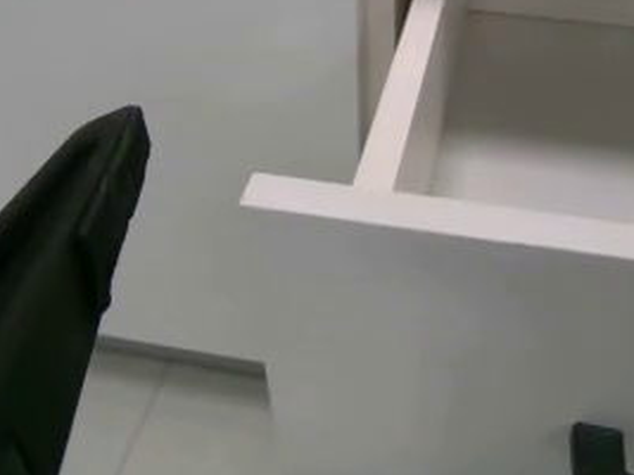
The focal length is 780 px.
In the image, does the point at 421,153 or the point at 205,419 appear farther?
the point at 205,419

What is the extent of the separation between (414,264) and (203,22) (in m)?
0.28

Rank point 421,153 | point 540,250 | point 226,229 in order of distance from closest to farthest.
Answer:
point 540,250
point 421,153
point 226,229

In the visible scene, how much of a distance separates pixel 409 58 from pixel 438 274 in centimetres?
18.2

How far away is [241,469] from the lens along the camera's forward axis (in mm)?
766

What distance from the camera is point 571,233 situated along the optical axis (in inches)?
9.90

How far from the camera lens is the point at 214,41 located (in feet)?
1.61

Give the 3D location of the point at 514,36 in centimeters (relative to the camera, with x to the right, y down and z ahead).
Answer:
(16.4, -16.7, 62.6)

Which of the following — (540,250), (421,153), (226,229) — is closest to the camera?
(540,250)

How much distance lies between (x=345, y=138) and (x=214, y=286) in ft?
0.67

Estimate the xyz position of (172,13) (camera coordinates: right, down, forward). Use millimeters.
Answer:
(-90, -140, 483)

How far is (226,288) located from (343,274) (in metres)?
0.39

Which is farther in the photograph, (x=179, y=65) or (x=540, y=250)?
(x=179, y=65)

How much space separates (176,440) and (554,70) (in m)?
0.50

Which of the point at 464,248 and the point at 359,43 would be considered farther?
the point at 359,43

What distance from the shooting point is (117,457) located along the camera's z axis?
782mm

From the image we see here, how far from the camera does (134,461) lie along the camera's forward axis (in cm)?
77.8

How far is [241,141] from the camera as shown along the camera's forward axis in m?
0.54

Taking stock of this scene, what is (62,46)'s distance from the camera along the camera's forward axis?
1.712 feet

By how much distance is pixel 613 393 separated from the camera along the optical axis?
30.7 cm

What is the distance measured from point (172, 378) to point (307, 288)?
0.57 metres

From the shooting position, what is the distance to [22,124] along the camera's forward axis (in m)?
0.58

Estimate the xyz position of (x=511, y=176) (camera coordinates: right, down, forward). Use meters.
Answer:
(0.136, -0.042, 0.532)
